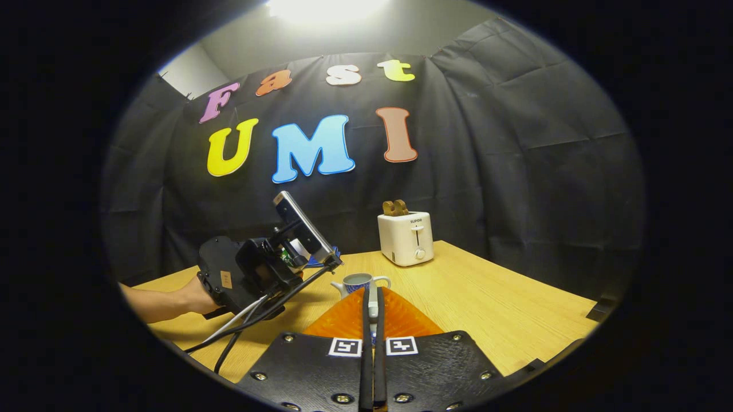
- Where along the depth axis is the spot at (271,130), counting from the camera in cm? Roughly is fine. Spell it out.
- seventy-one centimetres
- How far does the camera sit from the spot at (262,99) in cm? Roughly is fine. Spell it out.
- seventy-one centimetres
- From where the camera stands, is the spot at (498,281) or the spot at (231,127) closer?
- the spot at (498,281)
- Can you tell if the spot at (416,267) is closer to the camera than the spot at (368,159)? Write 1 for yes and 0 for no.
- 1
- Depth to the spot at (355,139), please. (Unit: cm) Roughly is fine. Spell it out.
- seventy-five centimetres
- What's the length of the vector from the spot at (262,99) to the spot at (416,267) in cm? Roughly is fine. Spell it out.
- one hundred seventeen centimetres
